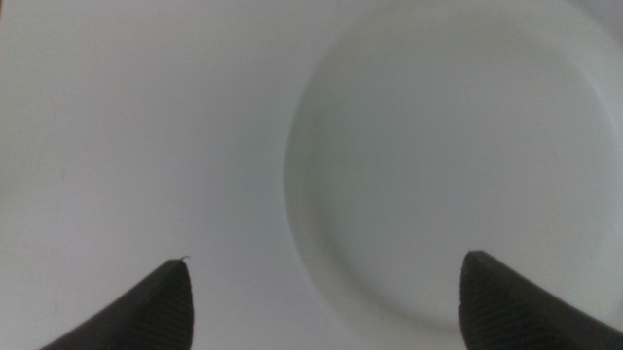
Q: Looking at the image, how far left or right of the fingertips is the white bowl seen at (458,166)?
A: Just about 72 mm to the right.
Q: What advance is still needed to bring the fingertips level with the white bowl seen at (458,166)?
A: 115 mm ahead.
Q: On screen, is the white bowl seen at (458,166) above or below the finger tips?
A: The white bowl seen at (458,166) appears above the finger tips in the camera image.
